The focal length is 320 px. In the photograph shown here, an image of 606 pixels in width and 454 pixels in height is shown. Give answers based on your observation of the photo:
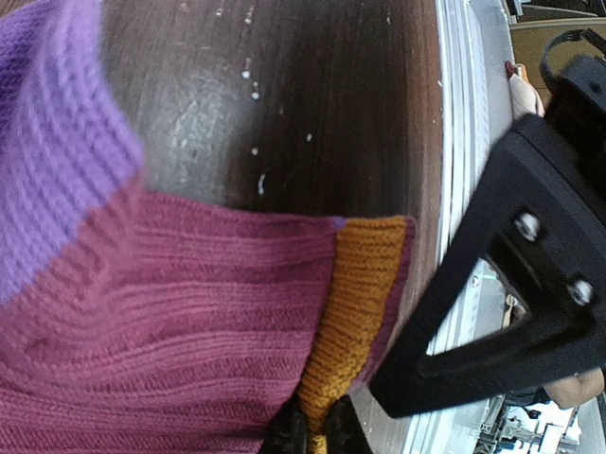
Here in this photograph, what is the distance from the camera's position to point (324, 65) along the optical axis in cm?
9.5

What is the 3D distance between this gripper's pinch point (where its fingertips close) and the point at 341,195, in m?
0.069

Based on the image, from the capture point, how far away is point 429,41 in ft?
0.542

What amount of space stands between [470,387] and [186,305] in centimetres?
7.2

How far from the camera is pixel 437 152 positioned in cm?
17.6

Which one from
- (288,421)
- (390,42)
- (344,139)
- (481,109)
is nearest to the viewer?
(288,421)

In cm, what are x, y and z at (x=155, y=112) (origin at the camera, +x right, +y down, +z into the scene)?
(-3.2, -2.6, 5.8)

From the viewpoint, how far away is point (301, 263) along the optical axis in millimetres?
85

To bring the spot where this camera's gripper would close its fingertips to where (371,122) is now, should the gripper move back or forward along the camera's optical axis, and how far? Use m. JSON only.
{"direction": "forward", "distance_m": 0.025}

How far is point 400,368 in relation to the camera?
0.261ft

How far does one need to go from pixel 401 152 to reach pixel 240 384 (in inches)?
4.54

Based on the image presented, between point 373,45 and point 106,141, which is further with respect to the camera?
point 373,45

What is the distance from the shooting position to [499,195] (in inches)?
2.51

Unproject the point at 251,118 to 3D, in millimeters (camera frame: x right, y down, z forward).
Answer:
(-15, -30, 76)

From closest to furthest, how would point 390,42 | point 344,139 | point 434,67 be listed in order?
point 344,139 → point 390,42 → point 434,67

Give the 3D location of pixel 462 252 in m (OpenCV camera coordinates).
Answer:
(0.036, 0.004, 0.070)

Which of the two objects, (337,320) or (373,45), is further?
(373,45)

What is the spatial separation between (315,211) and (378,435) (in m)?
0.136

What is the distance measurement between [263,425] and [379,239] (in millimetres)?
62

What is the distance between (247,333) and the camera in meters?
0.072

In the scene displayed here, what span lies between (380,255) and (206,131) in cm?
5.5

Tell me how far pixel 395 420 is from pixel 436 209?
0.130 metres

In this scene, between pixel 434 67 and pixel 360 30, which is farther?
pixel 434 67

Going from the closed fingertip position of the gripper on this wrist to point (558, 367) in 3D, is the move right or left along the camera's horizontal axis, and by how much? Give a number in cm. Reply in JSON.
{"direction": "right", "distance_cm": 5.8}

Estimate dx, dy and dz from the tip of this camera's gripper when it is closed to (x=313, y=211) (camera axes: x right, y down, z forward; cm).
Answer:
(0.0, -6.1, 0.4)

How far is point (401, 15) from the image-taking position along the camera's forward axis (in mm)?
136

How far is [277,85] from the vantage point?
81 mm
